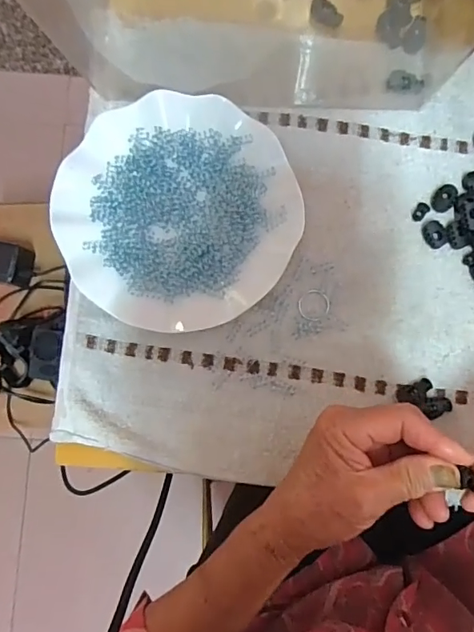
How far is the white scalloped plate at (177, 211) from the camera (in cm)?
37.4
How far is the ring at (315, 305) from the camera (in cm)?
37.5
